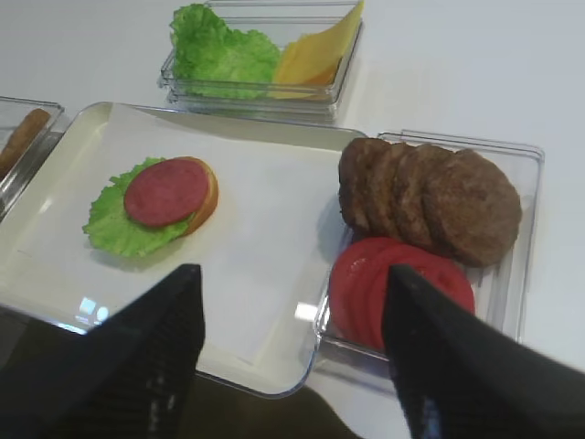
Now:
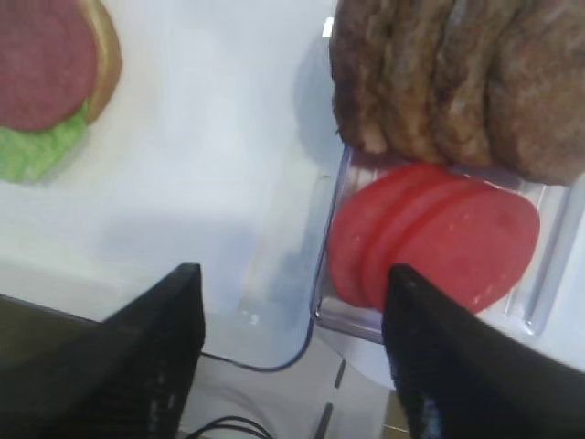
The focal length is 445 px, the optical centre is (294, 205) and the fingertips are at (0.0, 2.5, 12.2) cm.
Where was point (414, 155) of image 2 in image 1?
[385, 231]
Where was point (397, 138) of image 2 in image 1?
[374, 218]
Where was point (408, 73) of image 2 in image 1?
[378, 182]
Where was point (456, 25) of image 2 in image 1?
[402, 165]
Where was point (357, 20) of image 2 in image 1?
[352, 154]
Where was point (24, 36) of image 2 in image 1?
[170, 180]
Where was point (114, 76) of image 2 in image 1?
[211, 208]
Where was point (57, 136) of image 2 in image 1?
[166, 233]
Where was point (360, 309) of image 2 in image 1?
[350, 336]
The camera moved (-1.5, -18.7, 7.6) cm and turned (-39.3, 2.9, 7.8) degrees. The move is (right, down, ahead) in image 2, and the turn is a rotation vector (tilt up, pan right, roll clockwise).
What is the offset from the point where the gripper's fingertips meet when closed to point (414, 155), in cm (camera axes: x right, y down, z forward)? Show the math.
Same point in image 1: (385, 231)
Lens distortion: small
Corrected for the turn = (385, 231) rotated by (39.3, -2.9, -7.8) degrees = (358, -131)
Parallax in y = -131 - 155 = -286 px
Pixels from centre = -131 - 205 = -336 px
Depth = (focal length * move down - pixels from centre * move ahead) / parallax = (445 * (-18.7) - (-336) * 7.6) / (-286) = (-8321.5 - (-2553.6)) / (-286) = -5767.9 / (-286) = 20.2 cm
Right of the camera = (x - centre x) * depth / focal length = (414 - 294) * 20.2 / 445 = 5.4 cm
Down from the camera = (y - centre y) * depth / focal length = (155 - 205) * 20.2 / 445 = -2.3 cm
From the fingertips = (right, down, depth) - fingertips = (5.4, -2.3, 20.2) - (0.0, 2.5, 12.2) = (5.4, -4.8, 8.0) cm
Between the fingers? no
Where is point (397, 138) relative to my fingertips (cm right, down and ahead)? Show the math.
Same point in image 1: (374, 218)
Lens distortion: small
Corrected for the turn = (374, 218) rotated by (39.3, -2.9, -7.8) degrees = (344, -150)
Parallax in y = -150 - 138 = -288 px
Pixels from centre = -150 - 205 = -355 px
Depth = (focal length * move down - pixels from centre * move ahead) / parallax = (445 * (-18.7) - (-355) * 7.6) / (-288) = (-8321.5 - (-2698)) / (-288) = -5623.5 / (-288) = 19.5 cm
Right of the camera = (x - centre x) * depth / focal length = (397 - 294) * 19.5 / 445 = 4.5 cm
Down from the camera = (y - centre y) * depth / focal length = (138 - 205) * 19.5 / 445 = -2.9 cm
From the fingertips = (right, down, depth) - fingertips = (4.5, -2.9, 19.5) - (0.0, 2.5, 12.2) = (4.5, -5.4, 7.3) cm
Between the fingers? no
